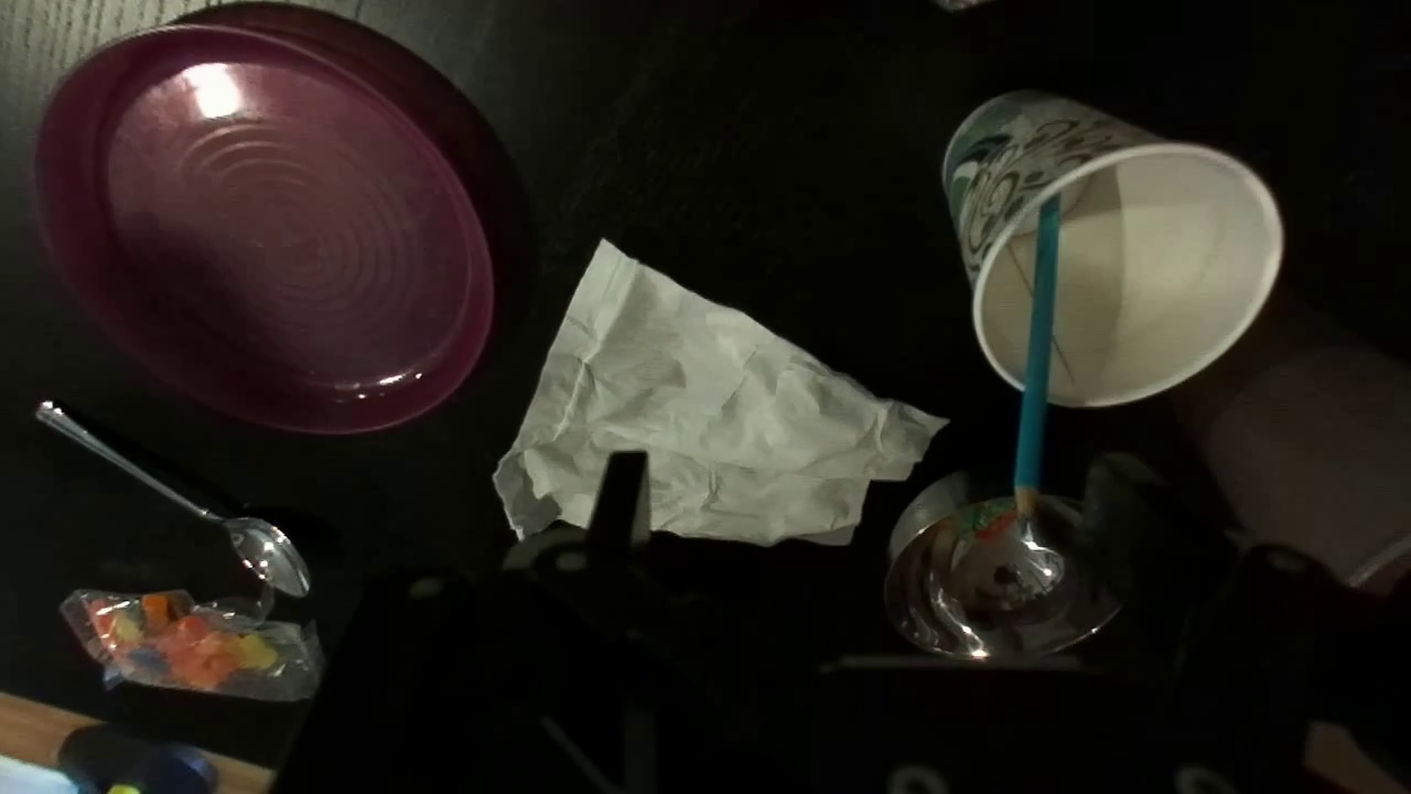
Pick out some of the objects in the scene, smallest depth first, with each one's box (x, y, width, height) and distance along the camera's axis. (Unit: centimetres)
1. blue straw: [1014, 195, 46, 301]; 25.0 cm
2. patterned paper cup: [943, 92, 340, 315]; 28.0 cm
3. purple plate: [36, 25, 458, 408]; 35.6 cm
4. crumpled white napkin: [494, 242, 452, 302]; 40.5 cm
5. shiny metal bowl: [884, 473, 236, 188]; 42.8 cm
6. colorful candy bag: [61, 590, 262, 111]; 49.7 cm

